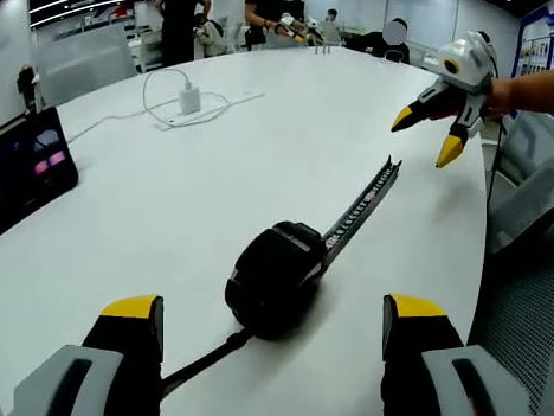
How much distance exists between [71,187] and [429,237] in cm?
53.3

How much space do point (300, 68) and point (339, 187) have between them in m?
0.773

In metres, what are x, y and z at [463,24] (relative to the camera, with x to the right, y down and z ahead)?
(3.785, -3.542, 2.895)

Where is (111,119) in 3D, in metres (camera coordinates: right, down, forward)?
(-0.413, -0.209, 0.494)

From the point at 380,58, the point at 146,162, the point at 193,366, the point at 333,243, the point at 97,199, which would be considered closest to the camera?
the point at 193,366

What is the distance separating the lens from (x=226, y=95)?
1.972 feet

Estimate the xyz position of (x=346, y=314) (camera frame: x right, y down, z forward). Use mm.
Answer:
(62, 99, 209)

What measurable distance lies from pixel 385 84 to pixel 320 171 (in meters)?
0.723

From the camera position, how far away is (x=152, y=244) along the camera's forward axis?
0.832 ft

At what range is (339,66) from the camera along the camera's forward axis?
99.8 centimetres

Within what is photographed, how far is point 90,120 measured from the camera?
19.51 inches

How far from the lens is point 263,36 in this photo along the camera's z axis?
128.4cm

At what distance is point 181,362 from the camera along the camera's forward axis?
168 mm

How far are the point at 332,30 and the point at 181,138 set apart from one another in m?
4.185

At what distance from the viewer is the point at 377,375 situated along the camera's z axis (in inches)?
6.45

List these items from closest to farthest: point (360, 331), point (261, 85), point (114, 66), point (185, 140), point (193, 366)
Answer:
1. point (193, 366)
2. point (360, 331)
3. point (185, 140)
4. point (261, 85)
5. point (114, 66)

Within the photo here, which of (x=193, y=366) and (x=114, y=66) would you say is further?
(x=114, y=66)

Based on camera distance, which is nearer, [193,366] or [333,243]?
[193,366]

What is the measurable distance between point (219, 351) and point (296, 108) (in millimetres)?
520

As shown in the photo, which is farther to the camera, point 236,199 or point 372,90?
point 372,90

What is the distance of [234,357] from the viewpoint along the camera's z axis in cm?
17.6

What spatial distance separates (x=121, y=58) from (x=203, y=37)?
2.301m

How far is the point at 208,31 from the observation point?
248.7 cm
